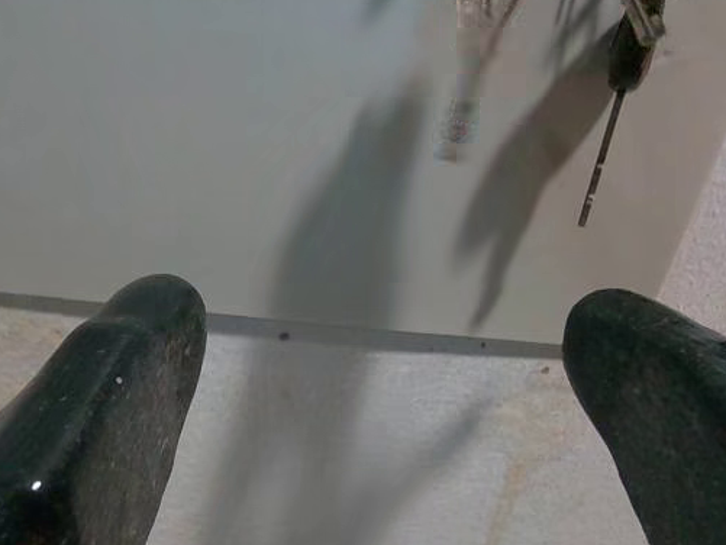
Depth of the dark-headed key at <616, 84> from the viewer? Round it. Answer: 0.19 m
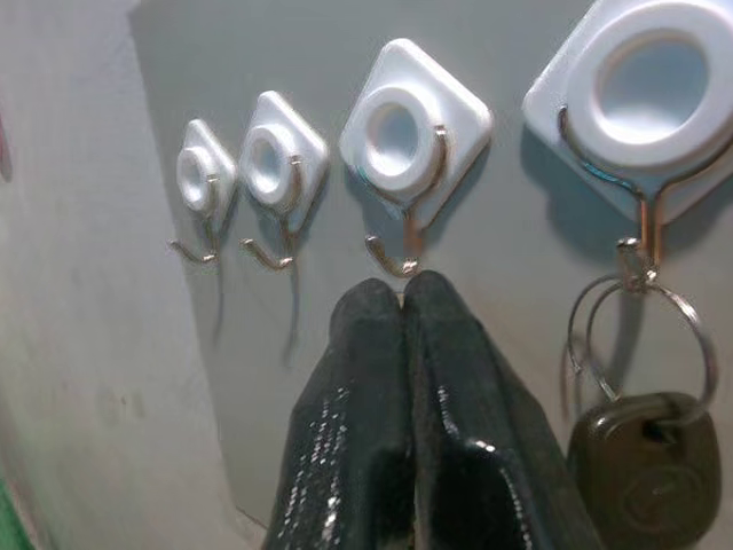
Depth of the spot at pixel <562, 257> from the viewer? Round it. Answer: 0.11 m
